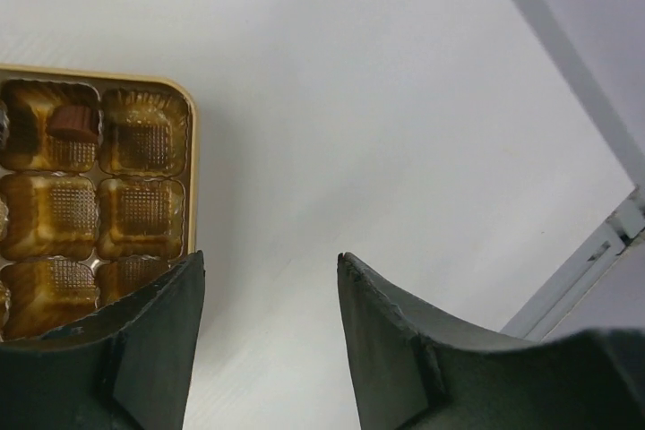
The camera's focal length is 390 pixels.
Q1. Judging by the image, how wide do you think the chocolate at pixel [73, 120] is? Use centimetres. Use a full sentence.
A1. The width across the chocolate at pixel [73, 120] works out to 2.4 centimetres.

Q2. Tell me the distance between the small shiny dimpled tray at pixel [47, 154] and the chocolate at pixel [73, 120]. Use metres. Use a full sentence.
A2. The chocolate at pixel [73, 120] lies at a distance from the small shiny dimpled tray at pixel [47, 154] of about 0.026 metres.

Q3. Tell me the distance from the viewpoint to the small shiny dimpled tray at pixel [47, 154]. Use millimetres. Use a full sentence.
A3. The estimated depth of the small shiny dimpled tray at pixel [47, 154] from the camera is 205 millimetres.

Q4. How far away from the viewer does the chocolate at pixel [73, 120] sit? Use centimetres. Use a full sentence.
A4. Relative to the camera, the chocolate at pixel [73, 120] sits at a depth of 19.6 centimetres.

